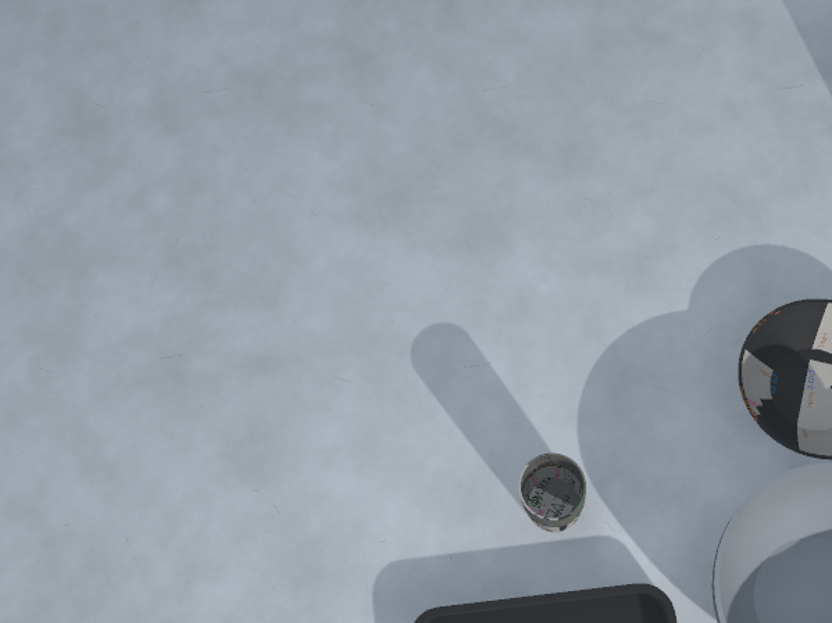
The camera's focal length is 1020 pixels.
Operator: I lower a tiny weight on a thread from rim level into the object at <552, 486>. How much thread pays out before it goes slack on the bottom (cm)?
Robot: 6.3 cm
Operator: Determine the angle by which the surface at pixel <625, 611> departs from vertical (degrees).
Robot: 90°
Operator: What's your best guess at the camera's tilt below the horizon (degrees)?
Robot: 69°
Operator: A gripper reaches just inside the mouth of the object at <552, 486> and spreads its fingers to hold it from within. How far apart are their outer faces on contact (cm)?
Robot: 3.5 cm
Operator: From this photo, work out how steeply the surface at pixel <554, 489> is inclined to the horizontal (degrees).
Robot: 0°
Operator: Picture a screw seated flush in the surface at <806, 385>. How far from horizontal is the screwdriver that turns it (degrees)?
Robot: 90°
